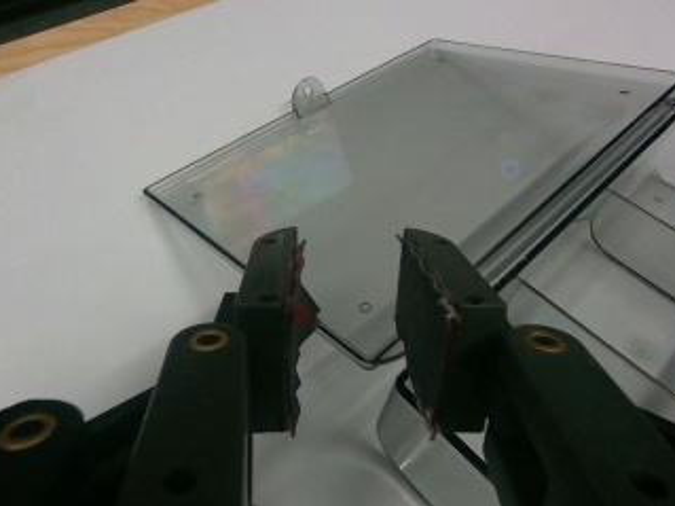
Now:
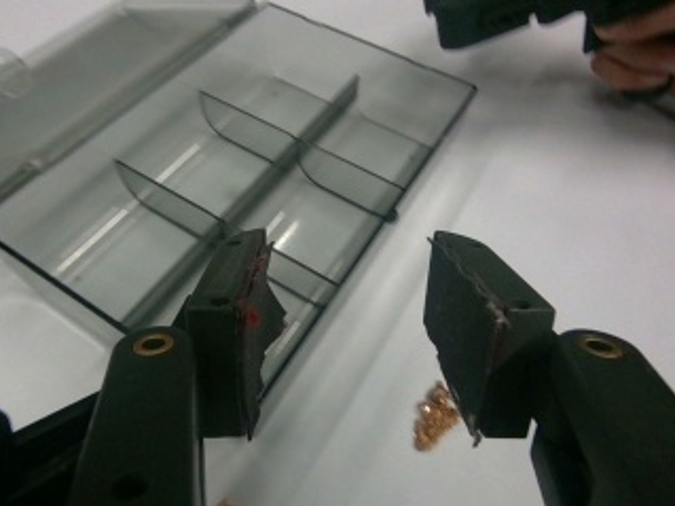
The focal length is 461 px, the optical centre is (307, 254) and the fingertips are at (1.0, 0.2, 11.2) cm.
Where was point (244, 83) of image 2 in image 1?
[635, 181]
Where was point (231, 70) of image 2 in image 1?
[638, 165]
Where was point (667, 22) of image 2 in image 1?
out of view
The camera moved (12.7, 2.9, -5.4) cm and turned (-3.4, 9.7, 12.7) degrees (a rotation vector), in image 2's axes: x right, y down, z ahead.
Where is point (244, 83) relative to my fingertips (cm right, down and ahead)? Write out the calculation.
Match in image 1: (635, 181)
Lens distortion: small
With the camera's turn undone = (635, 181) rotated by (3.4, -9.7, -12.7) degrees = (509, 104)
Shift in x = 509 − 244 = 265 px
Pixels from centre = 509 − 307 = 202 px
Depth = (focal length × move right − pixels from centre × move ahead) ÷ shift = (461 × 12.7 − 202 × (-5.4)) ÷ 265 = (5854.7 − (-1090.8)) ÷ 265 = 6945.5 ÷ 265 = 26.2 cm
Right of the camera = (x − centre x) × depth ÷ focal length = (244 − 307) × 26.2 ÷ 461 = -3.6 cm
Down from the camera = (y − centre y) × depth ÷ focal length = (83 − 254) × 26.2 ÷ 461 = -9.7 cm
From the fingertips = (right, down, depth) − fingertips = (-3.6, -9.7, 26.2) − (1.0, 0.2, 11.2) = (-4.6, -9.9, 15.0) cm
Between the fingers? no
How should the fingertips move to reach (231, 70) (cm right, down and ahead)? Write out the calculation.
Match in image 1: (638, 165)
Lens distortion: small
With the camera's turn undone = (638, 165) rotated by (3.4, -9.7, -12.7) degrees = (509, 89)
Shift in x = 509 − 231 = 278 px
Pixels from centre = 509 − 307 = 202 px
Depth = (focal length × move right − pixels from centre × move ahead) ÷ shift = (461 × 12.7 − 202 × (-5.4)) ÷ 278 = (5854.7 − (-1090.8)) ÷ 278 = 6945.5 ÷ 278 = 25.0 cm
Right of the camera = (x − centre x) × depth ÷ focal length = (231 − 307) × 25.0 ÷ 461 = -4.1 cm
Down from the camera = (y − centre y) × depth ÷ focal length = (70 − 254) × 25.0 ÷ 461 = -10.0 cm
From the fingertips = (right, down, depth) − fingertips = (-4.1, -10.0, 25.0) − (1.0, 0.2, 11.2) = (-5.1, -10.2, 13.8) cm
Between the fingers? no
